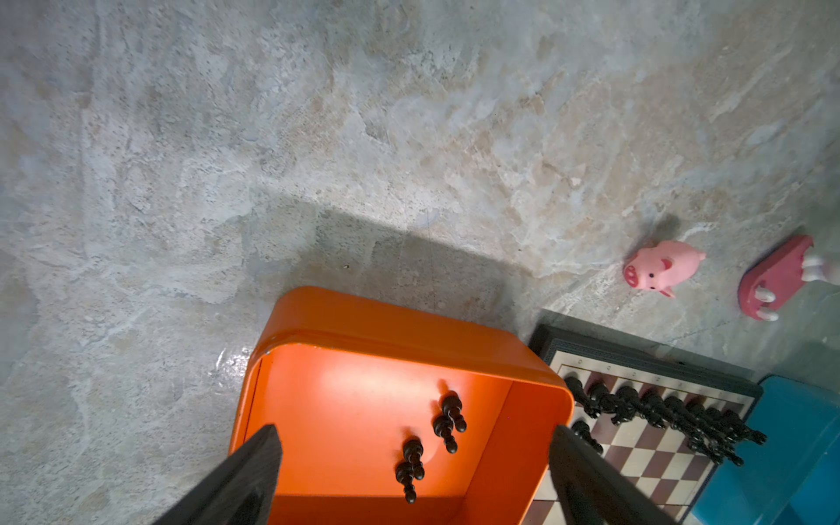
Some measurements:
Approach-axis distance from fingertips to the orange tray at [354, 365], please. Use metres. 0.088
How far should you strafe to line up with the small black pawn at [441, 425]? Use metres. 0.022 right
How much distance separates the camera from the small black pawn at [441, 425]? Use metres. 0.219
How far apart sideways are the gripper tips and the orange tray at [354, 365], and in what direction? Use metres. 0.038 left
